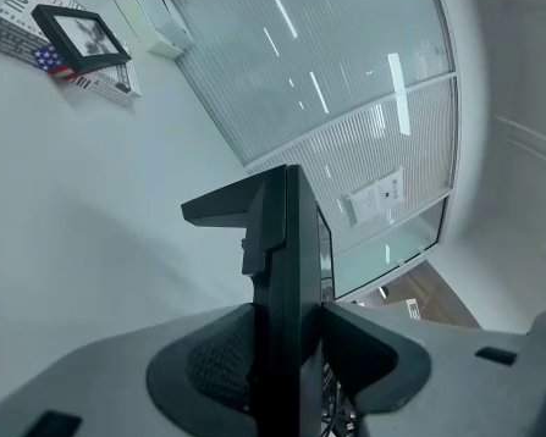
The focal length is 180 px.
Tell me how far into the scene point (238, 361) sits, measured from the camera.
0.082 meters
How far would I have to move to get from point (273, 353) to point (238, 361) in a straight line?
0.019 meters
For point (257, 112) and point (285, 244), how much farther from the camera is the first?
0.739 meters
